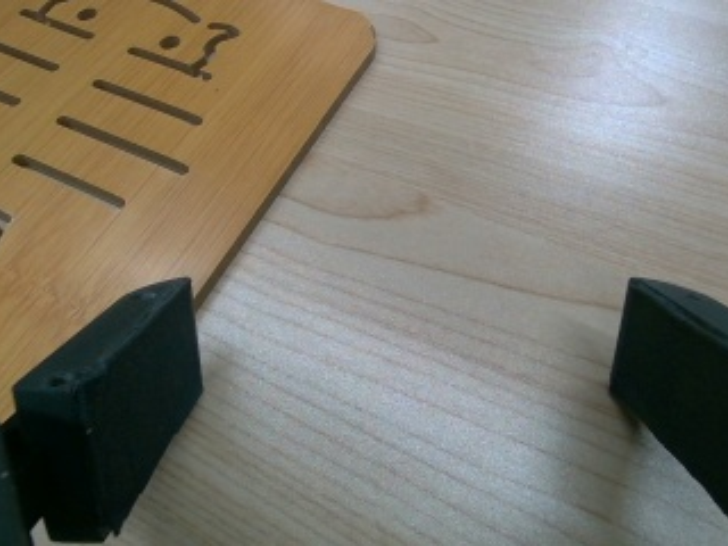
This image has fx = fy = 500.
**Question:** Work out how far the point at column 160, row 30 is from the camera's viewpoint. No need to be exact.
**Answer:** About 146 millimetres

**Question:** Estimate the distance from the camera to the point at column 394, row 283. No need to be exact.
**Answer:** About 110 millimetres

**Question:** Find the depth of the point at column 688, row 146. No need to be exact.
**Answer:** About 128 millimetres

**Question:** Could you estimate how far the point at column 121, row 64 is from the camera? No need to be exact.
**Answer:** About 139 millimetres

